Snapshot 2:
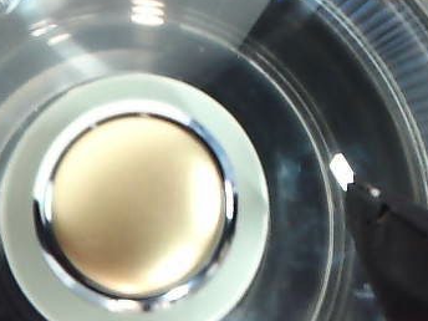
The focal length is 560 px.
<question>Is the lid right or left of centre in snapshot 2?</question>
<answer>Left.</answer>
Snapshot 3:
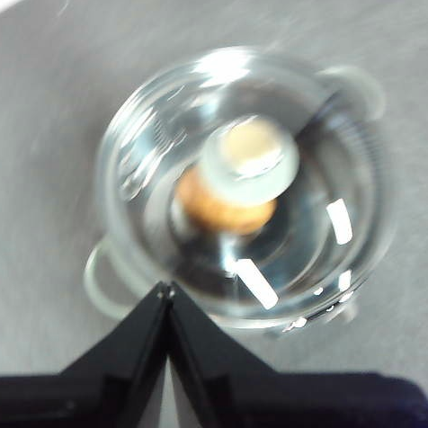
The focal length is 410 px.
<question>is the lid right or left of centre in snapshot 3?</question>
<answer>Right.</answer>
